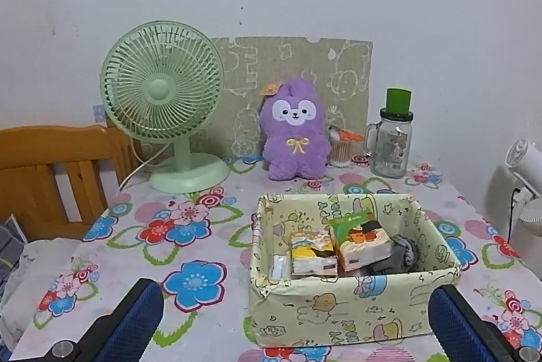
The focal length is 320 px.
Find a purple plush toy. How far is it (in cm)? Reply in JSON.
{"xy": [295, 134], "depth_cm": 62.8}
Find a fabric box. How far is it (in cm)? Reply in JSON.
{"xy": [343, 311], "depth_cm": 26.4}
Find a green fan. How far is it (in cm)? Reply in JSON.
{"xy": [164, 87], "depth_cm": 45.6}
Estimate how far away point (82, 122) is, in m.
0.673
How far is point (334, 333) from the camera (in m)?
0.282
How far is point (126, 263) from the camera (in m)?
0.401
